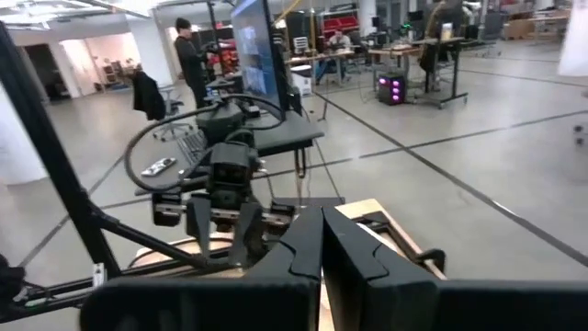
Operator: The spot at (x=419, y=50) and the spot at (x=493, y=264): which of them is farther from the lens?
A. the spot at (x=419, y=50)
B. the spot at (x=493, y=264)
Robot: A
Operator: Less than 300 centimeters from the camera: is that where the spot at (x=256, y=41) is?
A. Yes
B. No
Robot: A
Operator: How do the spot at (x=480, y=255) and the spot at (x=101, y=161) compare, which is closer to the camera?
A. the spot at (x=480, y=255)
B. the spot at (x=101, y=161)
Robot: A
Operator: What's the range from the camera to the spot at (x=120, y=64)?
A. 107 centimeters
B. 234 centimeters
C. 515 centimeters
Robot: C
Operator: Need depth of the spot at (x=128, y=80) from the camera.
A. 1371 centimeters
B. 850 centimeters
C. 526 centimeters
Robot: C
